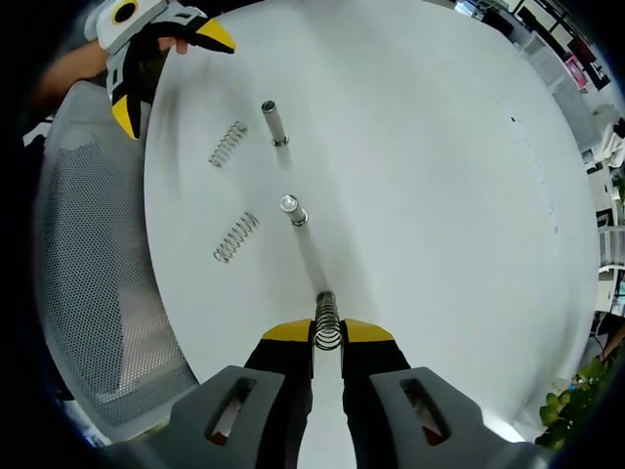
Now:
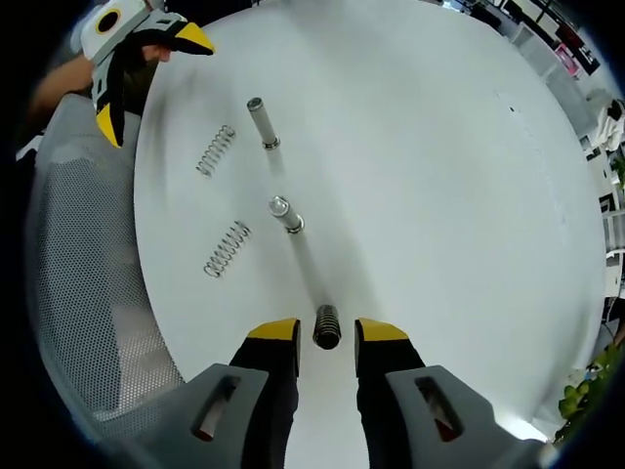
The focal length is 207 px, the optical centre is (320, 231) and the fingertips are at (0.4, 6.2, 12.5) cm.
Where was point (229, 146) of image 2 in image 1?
[241, 140]
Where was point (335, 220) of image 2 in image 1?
[337, 215]
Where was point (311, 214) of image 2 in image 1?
[314, 208]
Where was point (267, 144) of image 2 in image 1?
[276, 141]
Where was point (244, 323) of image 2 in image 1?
[248, 307]
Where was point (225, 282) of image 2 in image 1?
[232, 267]
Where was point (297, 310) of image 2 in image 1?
[299, 296]
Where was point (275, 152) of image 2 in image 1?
[284, 149]
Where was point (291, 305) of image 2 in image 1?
[293, 292]
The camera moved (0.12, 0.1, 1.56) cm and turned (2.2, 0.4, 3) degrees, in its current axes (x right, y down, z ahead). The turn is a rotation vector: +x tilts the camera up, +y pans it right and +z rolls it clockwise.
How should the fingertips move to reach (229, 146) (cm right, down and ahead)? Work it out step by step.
Match in image 1: (241, 140)
Lens distortion: too large to triangulate
Estimated depth ≈ 18.8 cm
Right of the camera ≈ -9.4 cm
Down from the camera ≈ -8.9 cm
From the fingertips = (right, down, depth) − fingertips = (-9.4, -8.9, 18.8) − (0.4, 6.2, 12.5) = (-9.8, -15.1, 6.3) cm
Between the fingers? no
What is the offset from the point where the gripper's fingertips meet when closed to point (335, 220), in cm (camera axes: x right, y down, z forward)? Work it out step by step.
Match in image 1: (337, 215)
Lens distortion: small
Without the rotation = (337, 215) rotated by (-2.2, -0.4, -3) degrees = (335, 222)
Parallax in y = 222 − 220 = 2 px, too small to triangulate
Estimated depth ≈ 17.4 cm
Right of the camera = (x − centre x) × depth / focal length = (335 − 320) × 17.4 / 207 = 1.3 cm
Down from the camera = (y − centre y) × depth / focal length = (220 − 231) × 17.4 / 207 = -0.9 cm
From the fingertips = (right, down, depth) − fingertips = (1.3, -0.9, 17.4) − (0.4, 6.2, 12.5) = (0.9, -7.1, 4.9) cm
Between the fingers? no
